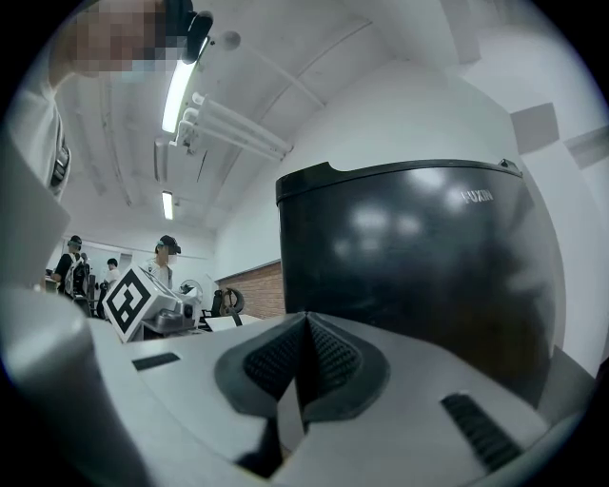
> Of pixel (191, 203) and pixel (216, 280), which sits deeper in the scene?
pixel (216, 280)
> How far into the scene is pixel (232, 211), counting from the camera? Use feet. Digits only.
10.5
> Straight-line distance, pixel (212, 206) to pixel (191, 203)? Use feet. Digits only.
1.8
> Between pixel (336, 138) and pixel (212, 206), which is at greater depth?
pixel (212, 206)
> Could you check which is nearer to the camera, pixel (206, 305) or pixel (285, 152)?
pixel (285, 152)
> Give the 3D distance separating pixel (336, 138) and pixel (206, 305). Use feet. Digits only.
16.8
